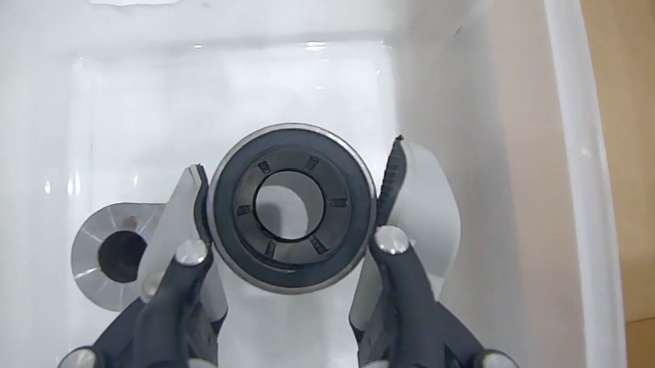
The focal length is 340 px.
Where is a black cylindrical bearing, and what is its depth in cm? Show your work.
Position in the image: (313, 260)
Opposite edges: (207, 208), (375, 208)
Size in pixels = 375 - 207 = 168 px
Real size ≈ 4.9 cm
Depth = focal length × real size / size in pixels = 340 × 4.9 / 168 = 9.9 cm
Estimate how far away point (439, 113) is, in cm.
14.6
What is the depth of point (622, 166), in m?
0.177
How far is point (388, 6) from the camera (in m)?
0.156
